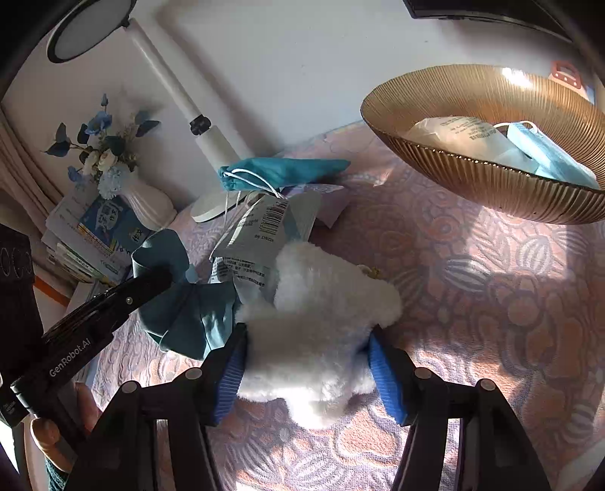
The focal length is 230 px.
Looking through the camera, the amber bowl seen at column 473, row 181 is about 8.6 cm away.
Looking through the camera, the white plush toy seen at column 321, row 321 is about 10.5 cm away.
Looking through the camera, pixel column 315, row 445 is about 10.4 cm away.
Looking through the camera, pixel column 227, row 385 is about 7.8 cm away.
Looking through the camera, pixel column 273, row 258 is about 13.8 cm away.
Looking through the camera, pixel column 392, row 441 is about 8.9 cm away.
